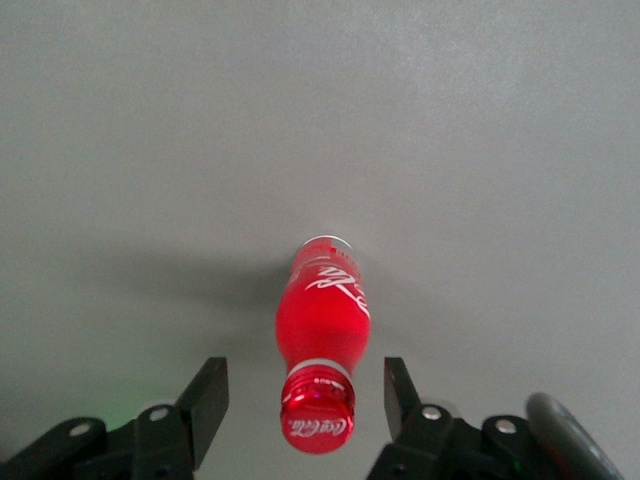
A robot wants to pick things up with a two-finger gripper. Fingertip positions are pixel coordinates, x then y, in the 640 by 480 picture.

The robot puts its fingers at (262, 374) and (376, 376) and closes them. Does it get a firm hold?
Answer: Yes

